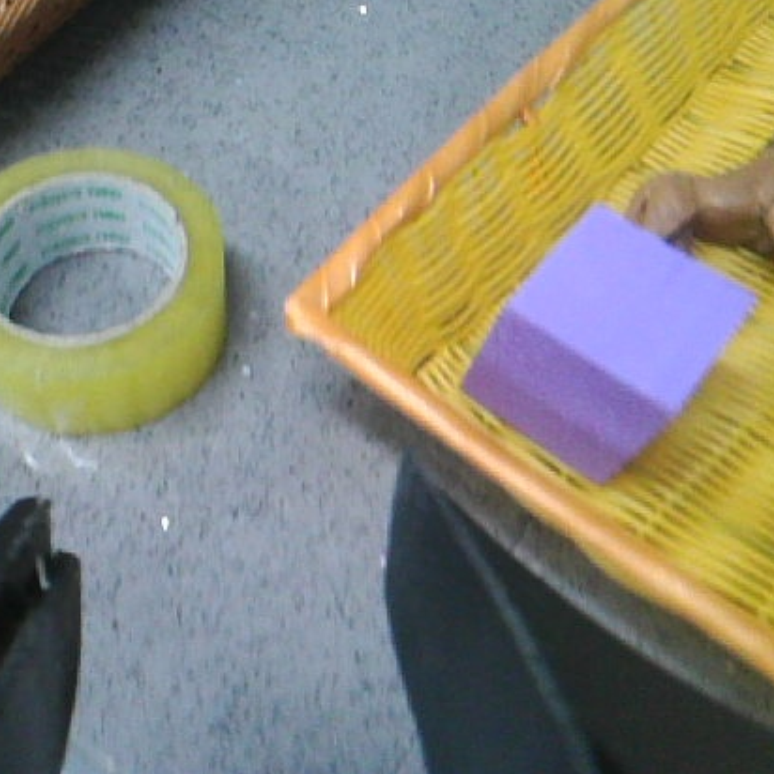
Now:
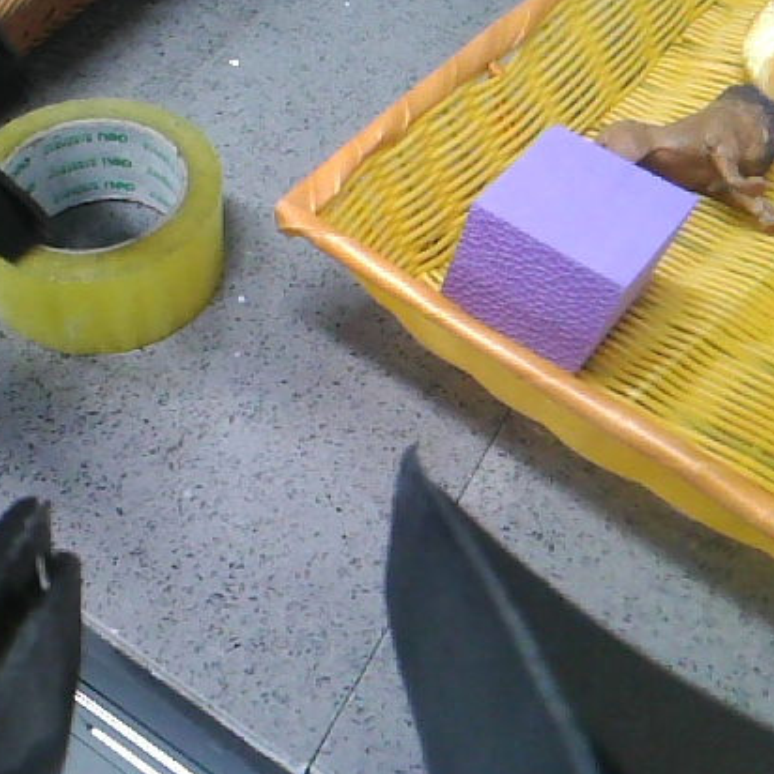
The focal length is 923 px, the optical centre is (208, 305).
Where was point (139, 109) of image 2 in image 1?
[133, 161]
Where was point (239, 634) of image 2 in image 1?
[243, 770]
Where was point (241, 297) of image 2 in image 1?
[245, 368]
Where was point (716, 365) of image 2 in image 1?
[762, 462]
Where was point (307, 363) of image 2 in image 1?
[316, 448]
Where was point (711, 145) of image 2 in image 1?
[764, 206]
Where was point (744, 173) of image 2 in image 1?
out of view
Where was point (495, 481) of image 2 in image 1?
hidden
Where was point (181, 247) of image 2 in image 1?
[180, 332]
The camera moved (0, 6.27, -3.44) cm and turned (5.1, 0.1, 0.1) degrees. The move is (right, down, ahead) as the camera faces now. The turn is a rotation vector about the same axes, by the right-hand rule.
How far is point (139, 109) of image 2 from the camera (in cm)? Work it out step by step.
Same point in image 1: (133, 161)
Lens distortion: small
Without the rotation = (133, 161) rotated by (-5.1, -0.1, -0.1) degrees = (132, 244)
Parallax in y = 244 - 109 = 135 px
Pixels from centre = 244 - 305 = -61 px
Depth = (focal length × move down - pixels from centre × move ahead) / parallax = (923 × 6.27 - (-61) × (-3.44)) / 135 = (5787.21 - 209.84) / 135 = 5577.37 / 135 = 41.3 cm
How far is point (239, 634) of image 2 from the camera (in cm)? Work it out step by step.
Same point in image 1: (243, 770)
Lens distortion: small
Without the rotation = (243, 770) rotated by (-5.1, -0.1, -0.1) degrees = (244, 878)
Parallax in y = 878 - 634 = 244 px
Pixels from centre = 878 - 305 = 573 px
Depth = (focal length × move down - pixels from centre × move ahead) / parallax = (923 × 6.27 - 573 × (-3.44)) / 244 = (5787.21 - (-1971.12)) / 244 = 7758.33 / 244 = 31.8 cm
